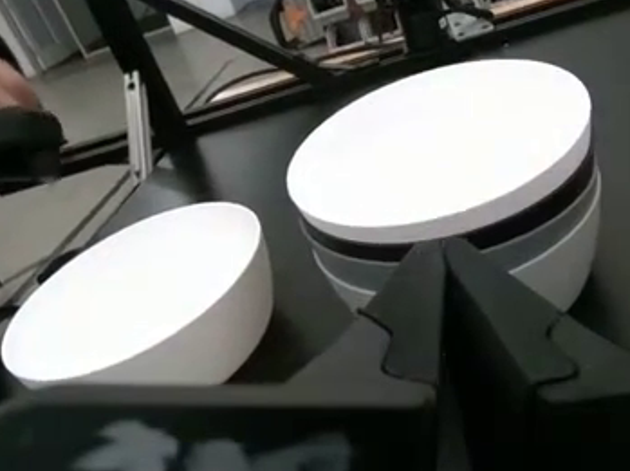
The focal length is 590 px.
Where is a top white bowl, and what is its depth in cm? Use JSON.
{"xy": [461, 143], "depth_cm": 28.0}
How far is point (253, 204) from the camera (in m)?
0.524
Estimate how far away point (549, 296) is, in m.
0.273
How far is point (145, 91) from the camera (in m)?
0.735
